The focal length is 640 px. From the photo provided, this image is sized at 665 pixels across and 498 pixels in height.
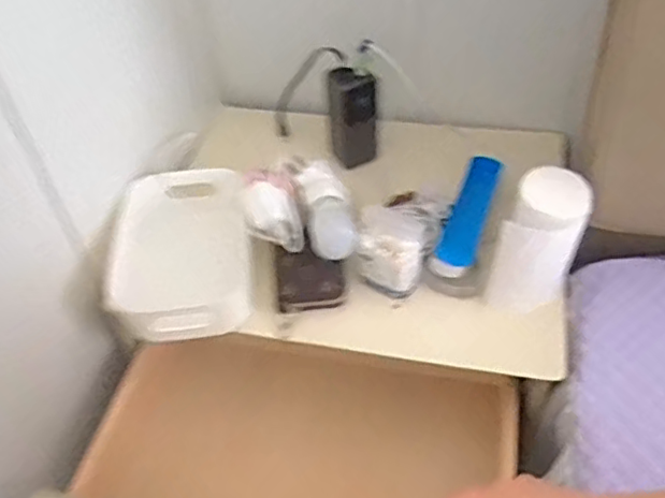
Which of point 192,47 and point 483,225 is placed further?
point 192,47

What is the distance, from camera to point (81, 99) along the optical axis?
0.863 m

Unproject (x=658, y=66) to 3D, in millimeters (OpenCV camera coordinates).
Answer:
(297, -167, 579)

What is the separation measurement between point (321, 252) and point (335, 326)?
85 mm

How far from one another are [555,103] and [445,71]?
0.149m

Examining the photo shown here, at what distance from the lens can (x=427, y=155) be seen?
0.831 m

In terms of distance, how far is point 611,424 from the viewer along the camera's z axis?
57.9cm

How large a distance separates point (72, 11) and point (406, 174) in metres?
0.475

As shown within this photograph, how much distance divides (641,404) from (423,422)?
218 millimetres

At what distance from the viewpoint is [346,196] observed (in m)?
0.748

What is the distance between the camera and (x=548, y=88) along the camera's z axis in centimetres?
81.0

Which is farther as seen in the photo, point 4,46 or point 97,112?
point 97,112

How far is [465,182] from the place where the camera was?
2.602 feet

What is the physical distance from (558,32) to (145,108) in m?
0.552

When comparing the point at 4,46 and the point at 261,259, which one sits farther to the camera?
the point at 4,46

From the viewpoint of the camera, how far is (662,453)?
0.539 metres

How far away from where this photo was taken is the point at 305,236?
0.716m

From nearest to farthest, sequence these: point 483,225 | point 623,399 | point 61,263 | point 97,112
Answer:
1. point 623,399
2. point 61,263
3. point 483,225
4. point 97,112

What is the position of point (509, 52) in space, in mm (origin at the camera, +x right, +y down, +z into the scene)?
(227, -253, 817)

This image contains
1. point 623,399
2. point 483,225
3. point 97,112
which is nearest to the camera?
point 623,399

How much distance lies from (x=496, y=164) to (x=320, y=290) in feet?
0.944

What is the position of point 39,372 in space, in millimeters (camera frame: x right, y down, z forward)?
(-301, 127, 667)

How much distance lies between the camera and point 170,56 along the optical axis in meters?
0.895
